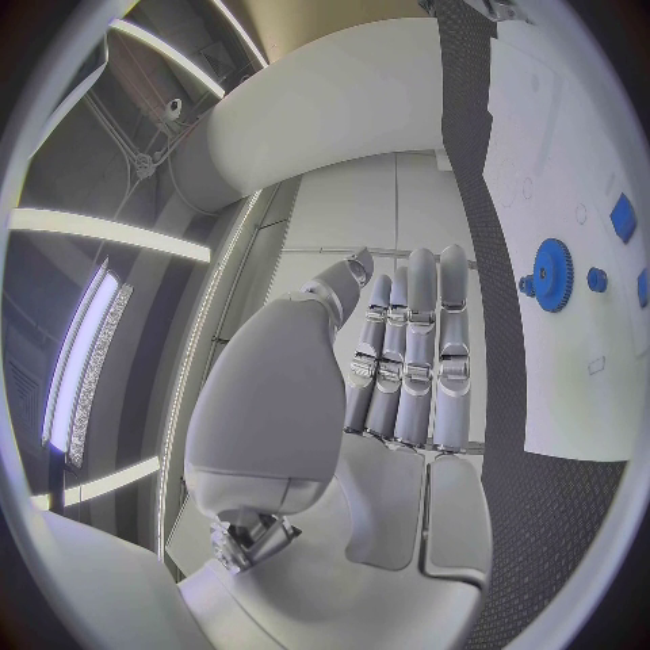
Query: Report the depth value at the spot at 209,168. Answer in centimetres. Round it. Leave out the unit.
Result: 121
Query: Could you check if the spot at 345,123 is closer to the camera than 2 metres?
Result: Yes.
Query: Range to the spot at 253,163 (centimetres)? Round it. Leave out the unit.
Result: 122
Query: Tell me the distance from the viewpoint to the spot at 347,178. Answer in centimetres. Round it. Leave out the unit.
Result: 137
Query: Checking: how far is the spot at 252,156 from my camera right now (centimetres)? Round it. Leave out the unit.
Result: 117
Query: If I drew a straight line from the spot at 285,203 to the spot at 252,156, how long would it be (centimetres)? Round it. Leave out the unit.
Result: 69
